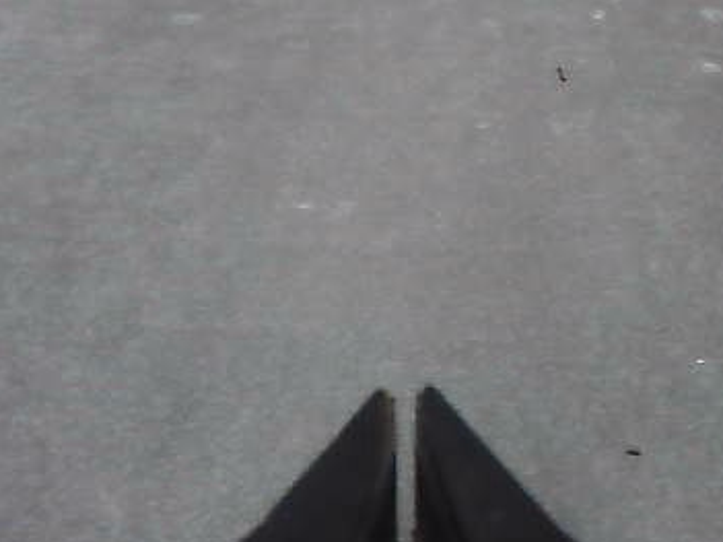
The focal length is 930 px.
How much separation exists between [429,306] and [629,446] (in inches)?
3.31

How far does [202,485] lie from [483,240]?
14.3cm

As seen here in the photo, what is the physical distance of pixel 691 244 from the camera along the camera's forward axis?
347mm

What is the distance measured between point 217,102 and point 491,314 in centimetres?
19.7

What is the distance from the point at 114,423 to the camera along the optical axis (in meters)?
0.29

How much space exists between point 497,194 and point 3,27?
31.3cm

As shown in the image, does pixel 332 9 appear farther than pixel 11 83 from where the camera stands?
Yes

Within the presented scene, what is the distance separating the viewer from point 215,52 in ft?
1.62

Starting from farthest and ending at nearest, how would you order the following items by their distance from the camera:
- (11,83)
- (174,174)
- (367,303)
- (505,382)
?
(11,83)
(174,174)
(367,303)
(505,382)

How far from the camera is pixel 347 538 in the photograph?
87 mm

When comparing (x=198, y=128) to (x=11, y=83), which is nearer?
(x=198, y=128)

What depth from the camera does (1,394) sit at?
11.73 inches

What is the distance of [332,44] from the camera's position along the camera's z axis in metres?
0.50

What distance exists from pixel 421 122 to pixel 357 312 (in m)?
0.14

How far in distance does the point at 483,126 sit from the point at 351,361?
0.16m

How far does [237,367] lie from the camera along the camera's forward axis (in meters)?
0.30

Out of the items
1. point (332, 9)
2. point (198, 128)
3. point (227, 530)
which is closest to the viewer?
point (227, 530)

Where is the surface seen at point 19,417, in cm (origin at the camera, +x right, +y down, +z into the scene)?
(-10.1, 4.3, 29.0)

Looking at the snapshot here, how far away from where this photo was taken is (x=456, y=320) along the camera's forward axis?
31.7 centimetres

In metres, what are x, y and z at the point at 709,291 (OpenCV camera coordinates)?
(0.122, 0.007, 0.325)

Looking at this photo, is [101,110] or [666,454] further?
[101,110]

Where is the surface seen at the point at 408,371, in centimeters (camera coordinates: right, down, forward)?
(1.5, 3.2, 29.9)

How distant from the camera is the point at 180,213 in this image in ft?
1.23
